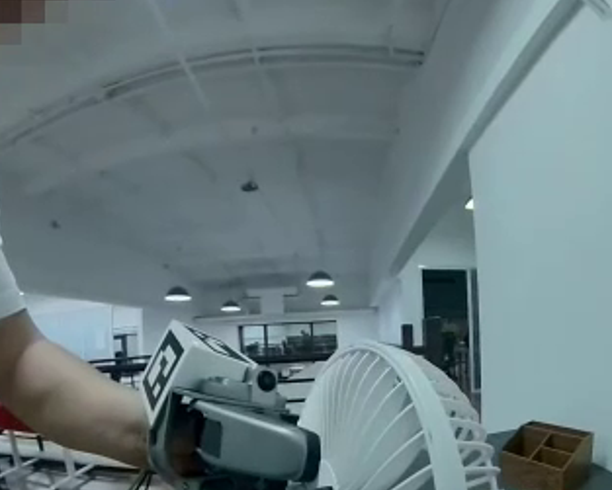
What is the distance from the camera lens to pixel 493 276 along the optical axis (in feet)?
3.766

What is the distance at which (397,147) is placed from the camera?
3.444 m

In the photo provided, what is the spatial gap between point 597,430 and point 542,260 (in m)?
0.584

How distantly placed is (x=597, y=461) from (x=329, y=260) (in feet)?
17.211

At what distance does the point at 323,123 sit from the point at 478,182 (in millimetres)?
2509

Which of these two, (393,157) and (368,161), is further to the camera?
(368,161)

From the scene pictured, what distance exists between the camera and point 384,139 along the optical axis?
3.730 metres

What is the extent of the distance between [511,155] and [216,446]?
134.8cm

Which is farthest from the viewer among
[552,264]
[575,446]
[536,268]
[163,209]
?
[163,209]

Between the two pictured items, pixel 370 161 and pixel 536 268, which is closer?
pixel 536 268

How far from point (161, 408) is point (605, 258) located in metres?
0.894

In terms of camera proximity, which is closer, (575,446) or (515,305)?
(575,446)

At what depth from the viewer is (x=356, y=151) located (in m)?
3.993

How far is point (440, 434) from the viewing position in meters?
0.063

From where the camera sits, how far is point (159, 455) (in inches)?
6.47

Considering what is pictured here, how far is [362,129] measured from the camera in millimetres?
3605

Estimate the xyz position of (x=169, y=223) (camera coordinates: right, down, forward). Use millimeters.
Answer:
(-2390, -452, 5536)

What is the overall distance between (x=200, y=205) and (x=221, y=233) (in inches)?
30.10

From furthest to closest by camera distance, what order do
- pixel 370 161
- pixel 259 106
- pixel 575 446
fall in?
1. pixel 370 161
2. pixel 259 106
3. pixel 575 446

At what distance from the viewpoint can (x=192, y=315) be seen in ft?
20.107

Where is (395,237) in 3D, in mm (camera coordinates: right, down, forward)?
(1075, -129, 3609)

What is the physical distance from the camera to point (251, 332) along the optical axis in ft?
18.055

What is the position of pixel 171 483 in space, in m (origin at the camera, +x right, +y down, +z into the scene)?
(-0.106, 0.147, 0.164)
